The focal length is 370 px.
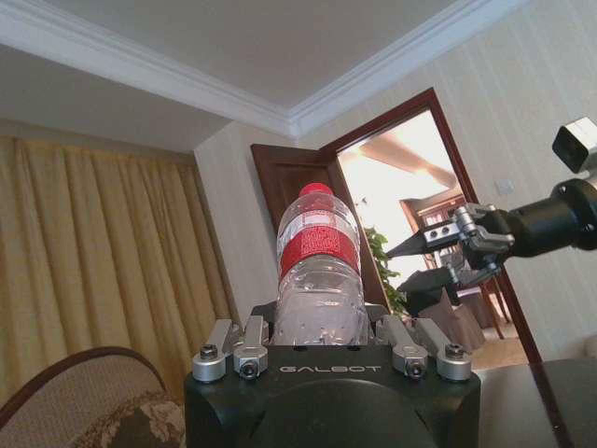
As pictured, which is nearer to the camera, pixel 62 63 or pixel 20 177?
pixel 62 63

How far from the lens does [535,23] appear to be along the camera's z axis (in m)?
2.093

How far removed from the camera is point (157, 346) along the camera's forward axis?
7.707 feet

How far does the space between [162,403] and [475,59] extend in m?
2.522

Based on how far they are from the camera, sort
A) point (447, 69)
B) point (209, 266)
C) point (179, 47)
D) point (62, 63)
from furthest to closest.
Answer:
point (209, 266) → point (447, 69) → point (179, 47) → point (62, 63)

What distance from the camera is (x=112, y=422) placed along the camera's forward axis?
124.2 cm

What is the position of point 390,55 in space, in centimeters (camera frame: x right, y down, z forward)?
(62.8, -120.7, 255.0)

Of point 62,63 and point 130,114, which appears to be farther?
point 130,114

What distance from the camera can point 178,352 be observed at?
2.434 meters

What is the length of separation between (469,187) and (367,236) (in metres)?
0.827

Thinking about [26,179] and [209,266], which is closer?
[26,179]

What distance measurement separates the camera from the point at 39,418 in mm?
1280

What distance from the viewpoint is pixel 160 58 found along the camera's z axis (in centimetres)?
200.8

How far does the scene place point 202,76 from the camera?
2.255 metres

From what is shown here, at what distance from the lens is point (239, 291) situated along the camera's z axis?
7.973 feet

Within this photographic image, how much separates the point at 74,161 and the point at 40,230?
1.753ft

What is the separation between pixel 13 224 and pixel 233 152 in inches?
50.92

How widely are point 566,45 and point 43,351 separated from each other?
3239 mm

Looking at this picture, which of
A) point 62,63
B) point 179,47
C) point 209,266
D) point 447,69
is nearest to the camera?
point 62,63

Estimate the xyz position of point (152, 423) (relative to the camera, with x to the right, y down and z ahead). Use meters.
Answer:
(-0.532, 0.701, 1.310)

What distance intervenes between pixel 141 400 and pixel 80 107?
147.4cm

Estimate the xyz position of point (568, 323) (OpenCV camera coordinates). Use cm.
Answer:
(148.1, 52.4, 201.0)

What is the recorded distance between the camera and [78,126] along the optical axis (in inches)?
79.58
